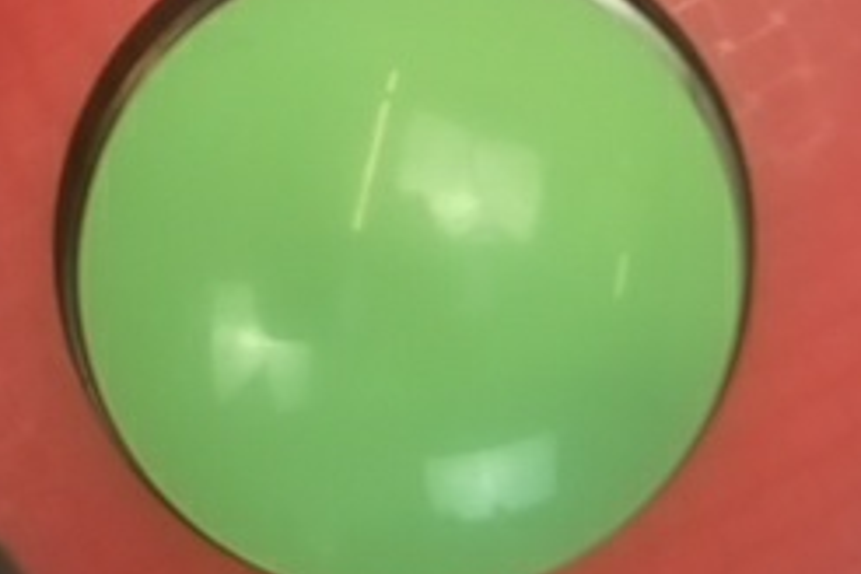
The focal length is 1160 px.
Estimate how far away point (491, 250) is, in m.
0.122
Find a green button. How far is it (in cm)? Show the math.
Position in the image: (411, 243)
Edges: (75, 264), (747, 264)
Size in pixels = 747 - 75 = 672 px
Real size ≈ 7.2 cm
Distance from the camera = focal length · real size / size in pixels = 1160 · 7.2 / 672 = 12.4 cm
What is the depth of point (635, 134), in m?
0.124
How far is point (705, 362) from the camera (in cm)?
12.7
